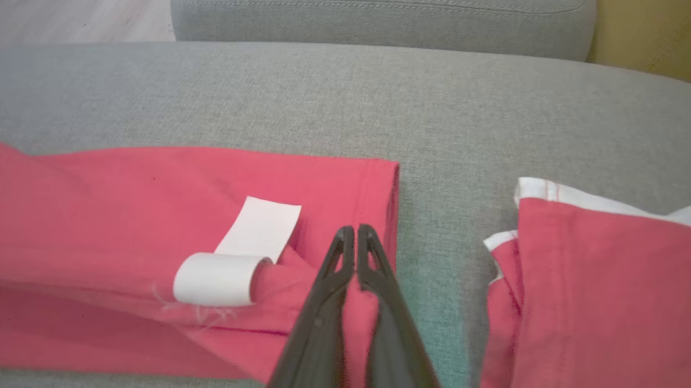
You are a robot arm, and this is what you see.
### In terms of distance to the camera, which is greater: point (173, 121) or the curled white label at (260, 229)?
point (173, 121)

### In terms of distance to the camera, which is greater: point (125, 59) or point (122, 140)?
point (125, 59)

### In terms of distance to the camera, which is greater: point (339, 255) or point (116, 343)?
point (116, 343)

### In terms of distance to the camera, which is greater: point (387, 35) or point (209, 282)?
point (387, 35)

### how far apart point (173, 121) and the curled white label at (260, 229)
Use centimetres.
14.2 centimetres

### How far is it from point (122, 140) over to point (339, 255), in centimetres?
20.1 centimetres

